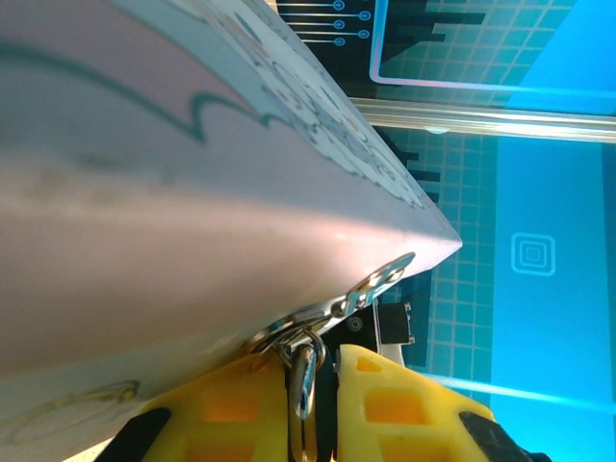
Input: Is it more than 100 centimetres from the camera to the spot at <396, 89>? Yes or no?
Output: no
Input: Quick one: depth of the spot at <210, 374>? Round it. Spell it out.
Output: eight centimetres
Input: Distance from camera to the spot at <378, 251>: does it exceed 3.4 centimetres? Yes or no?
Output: yes
